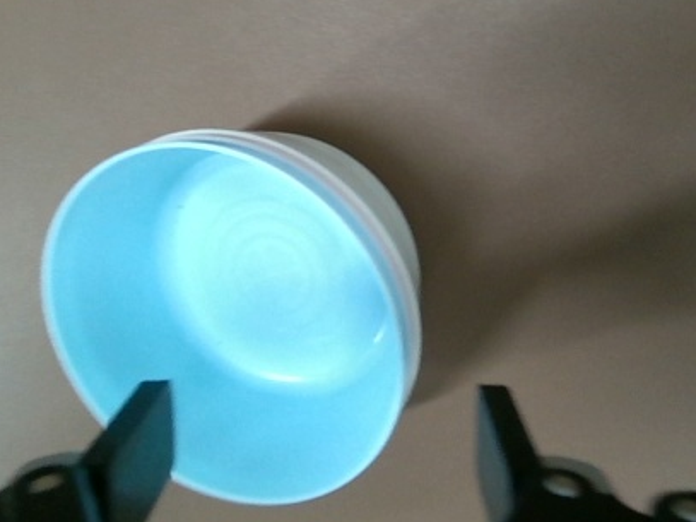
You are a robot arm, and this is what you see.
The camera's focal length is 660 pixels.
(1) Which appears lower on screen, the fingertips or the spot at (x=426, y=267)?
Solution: The fingertips
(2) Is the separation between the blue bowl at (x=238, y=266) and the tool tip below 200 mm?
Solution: Yes
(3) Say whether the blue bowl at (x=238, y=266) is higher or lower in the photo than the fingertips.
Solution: Higher
